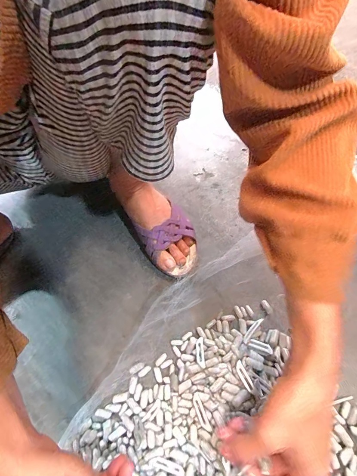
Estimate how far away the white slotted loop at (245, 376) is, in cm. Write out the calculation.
Opposite edges: (236, 362), (253, 394)
Physical size ≈ 4.2 cm
Apparent size = sqrt((253 - 236)^2 + (394 - 362)^2) = 36 px
Focal length ≈ 290 px
Distance from the camera = focal length * physical size / apparent size = 290 * 4.2 / 36 = 33.8 cm
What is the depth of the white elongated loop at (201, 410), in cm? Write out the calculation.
Opposite edges: (194, 393), (209, 432)
Physical size ≈ 4.7 cm
Apparent size = sqrt((209 - 194)^2 + (432 - 393)^2) = 42 px
Distance from the camera = focal length * physical size / apparent size = 290 * 4.7 / 42 = 32.5 cm
